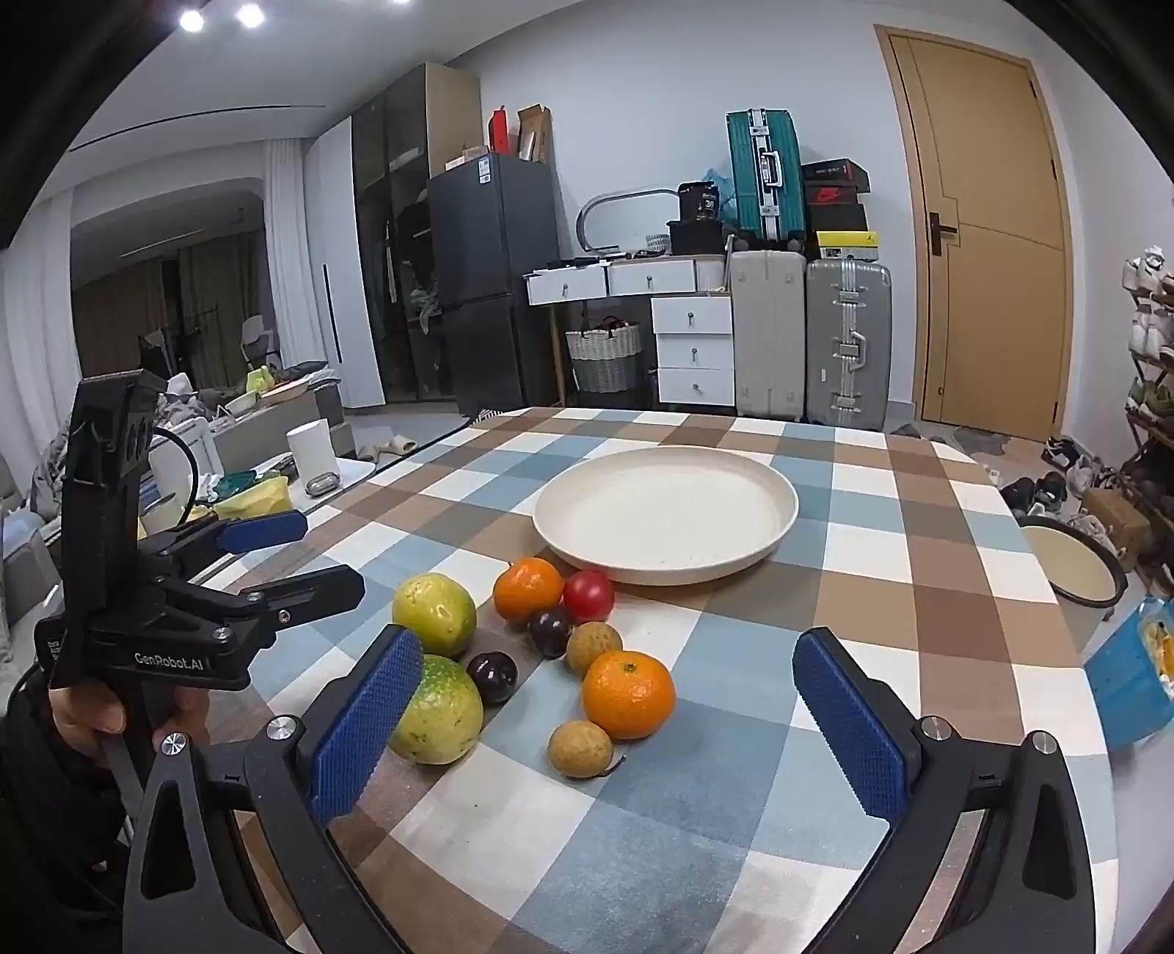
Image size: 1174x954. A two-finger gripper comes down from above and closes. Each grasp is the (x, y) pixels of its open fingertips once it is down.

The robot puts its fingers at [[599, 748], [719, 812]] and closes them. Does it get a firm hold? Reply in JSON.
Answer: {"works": false, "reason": "finger_hits_object"}

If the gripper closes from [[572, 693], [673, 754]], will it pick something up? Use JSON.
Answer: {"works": true}

